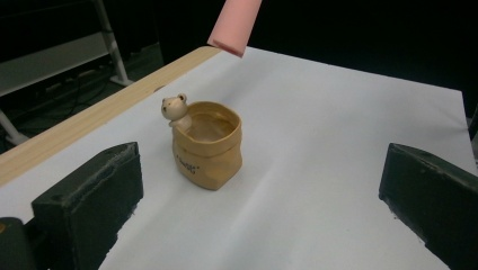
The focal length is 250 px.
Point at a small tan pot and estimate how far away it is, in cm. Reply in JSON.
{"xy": [206, 145], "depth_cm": 24.2}
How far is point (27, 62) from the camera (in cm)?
135.3
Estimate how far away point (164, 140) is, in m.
0.359
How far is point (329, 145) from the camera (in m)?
0.354
